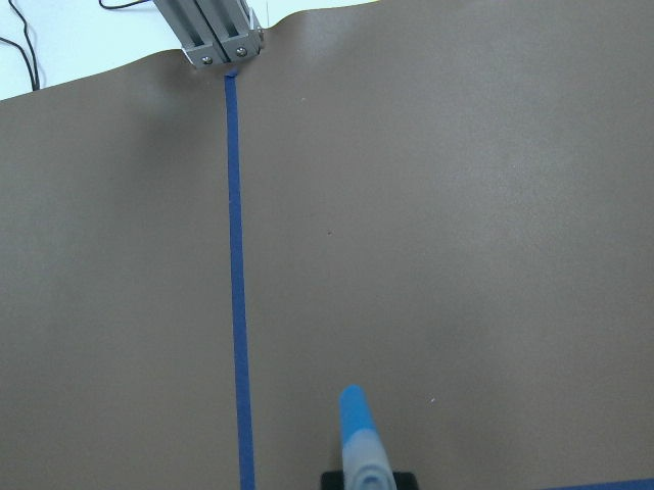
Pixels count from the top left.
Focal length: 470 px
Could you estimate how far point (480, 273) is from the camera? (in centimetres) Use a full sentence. Relative to the camera, point (480, 273) sits at a depth of 32.1 cm.
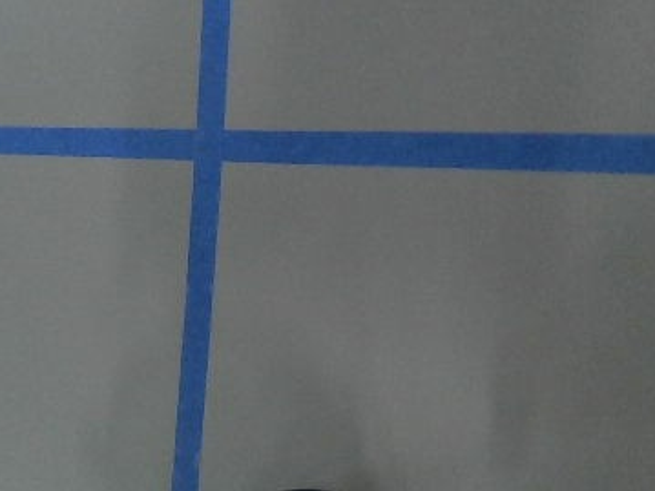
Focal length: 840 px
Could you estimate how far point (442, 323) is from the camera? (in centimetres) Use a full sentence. Relative to the camera, point (442, 323) sits at a depth of 24.0 cm.
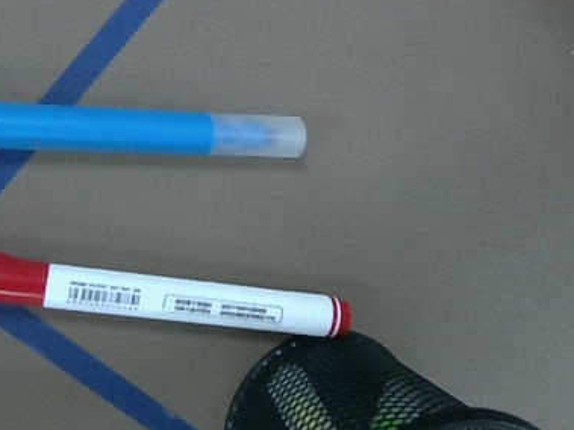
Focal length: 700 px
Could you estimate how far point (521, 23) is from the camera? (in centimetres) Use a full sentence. Relative to the camera, point (521, 23) sits at a depth of 29.7 cm.
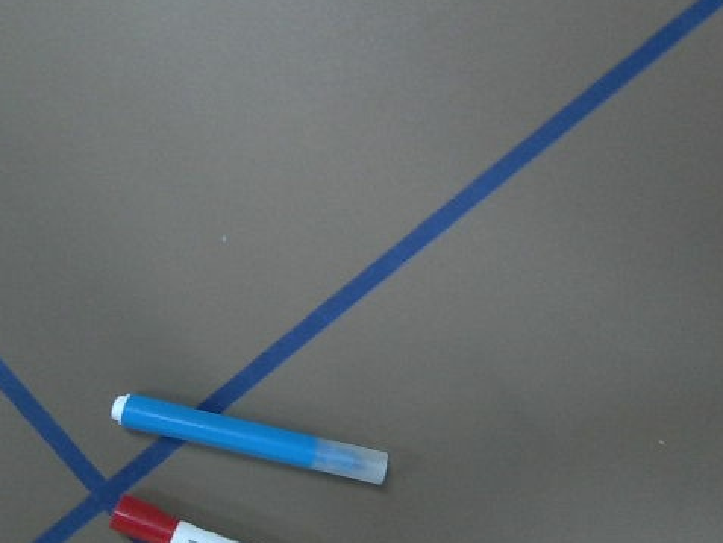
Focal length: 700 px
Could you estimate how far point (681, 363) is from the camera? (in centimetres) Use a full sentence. Relative to the camera, point (681, 363) sits at a depth of 34.4 cm.
